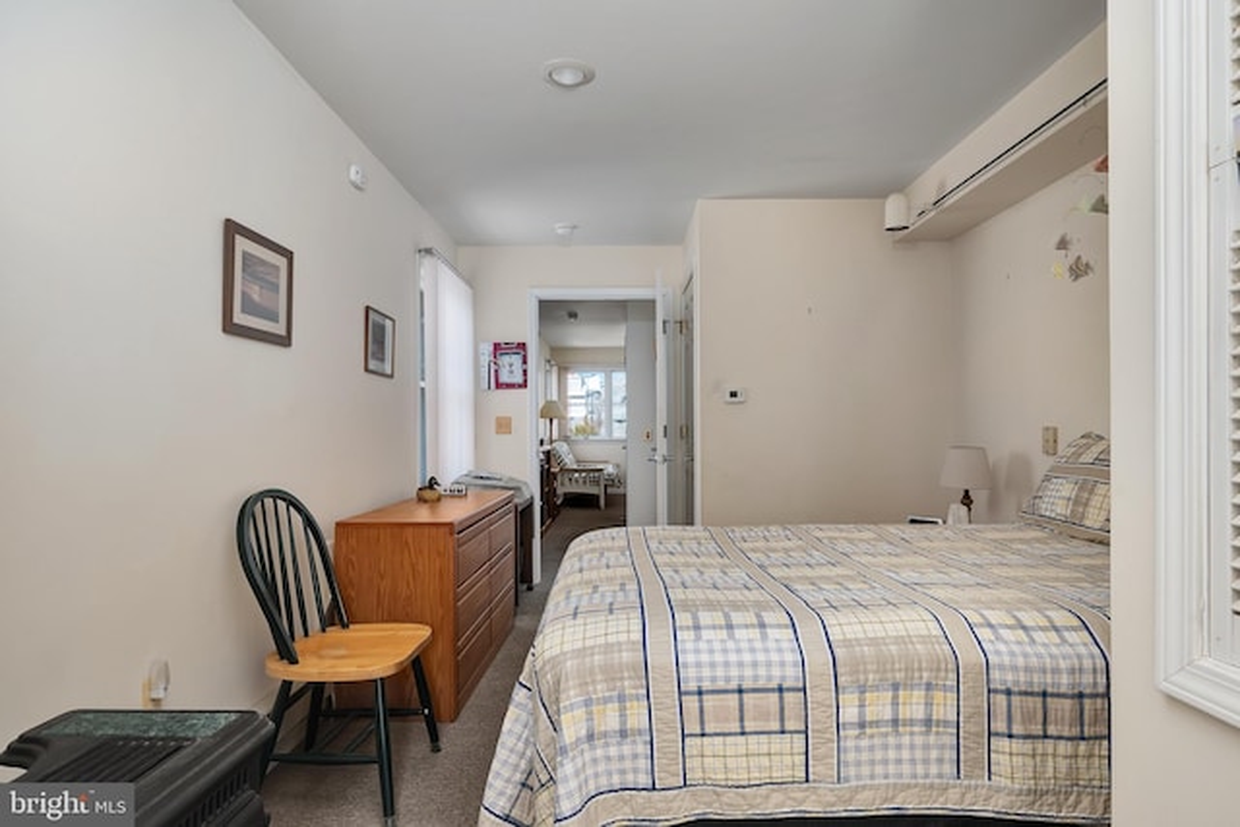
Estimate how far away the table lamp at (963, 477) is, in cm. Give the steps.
Edge pixels: (971, 445), (971, 519)
True size: about 36.1 cm
Size in the image = 519 - 445 = 74 px
Focal length: about 660 px
Depth = focal length * true size / size in the image = 660 * 36.1 / 74 = 322.0 cm
